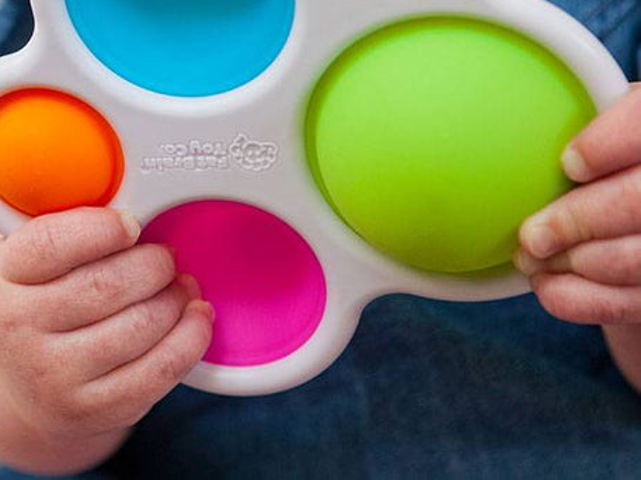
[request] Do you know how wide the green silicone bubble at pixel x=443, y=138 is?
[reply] 5.5cm
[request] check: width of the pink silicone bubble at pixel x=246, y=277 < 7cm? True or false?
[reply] True
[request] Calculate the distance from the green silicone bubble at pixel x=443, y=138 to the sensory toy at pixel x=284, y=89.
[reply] 3.5cm
